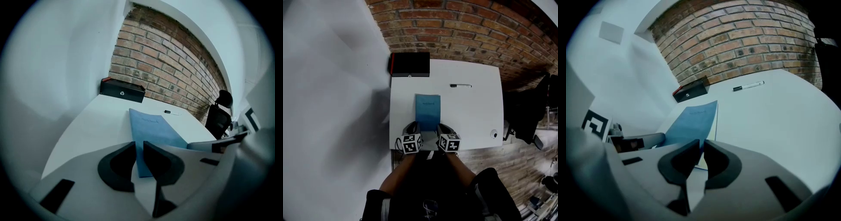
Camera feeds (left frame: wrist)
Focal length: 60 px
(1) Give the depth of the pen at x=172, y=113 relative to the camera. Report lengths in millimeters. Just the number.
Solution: 390
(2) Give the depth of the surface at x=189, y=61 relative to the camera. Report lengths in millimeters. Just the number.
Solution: 399
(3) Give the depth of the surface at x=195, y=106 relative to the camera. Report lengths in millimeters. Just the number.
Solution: 663
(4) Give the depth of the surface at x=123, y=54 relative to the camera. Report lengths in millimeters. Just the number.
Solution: 339
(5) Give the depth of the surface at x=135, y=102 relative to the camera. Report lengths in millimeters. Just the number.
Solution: 356
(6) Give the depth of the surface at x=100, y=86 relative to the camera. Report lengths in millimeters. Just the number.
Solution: 295
